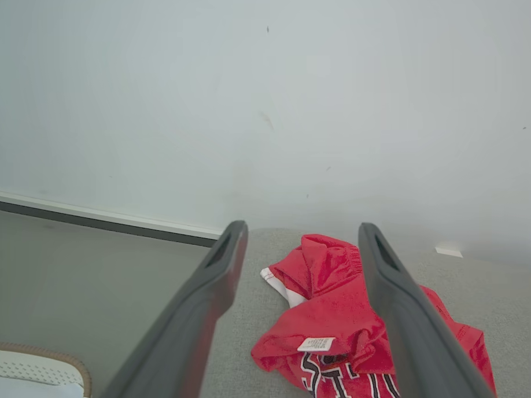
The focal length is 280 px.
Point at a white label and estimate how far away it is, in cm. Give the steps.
Location: (315, 343)
Opposite edges: (301, 344), (331, 344)
Size in the image = 331 - 301 = 30 px
True size ~ 2.6 cm
Distance from the camera = focal length * true size / size in the image = 280 * 2.6 / 30 = 24.3 cm
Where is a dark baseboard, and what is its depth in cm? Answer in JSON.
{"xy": [197, 242], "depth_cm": 82.0}
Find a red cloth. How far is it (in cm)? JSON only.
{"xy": [315, 277], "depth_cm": 31.4}
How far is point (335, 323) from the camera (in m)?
0.257
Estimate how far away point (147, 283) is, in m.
0.717
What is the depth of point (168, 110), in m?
0.573
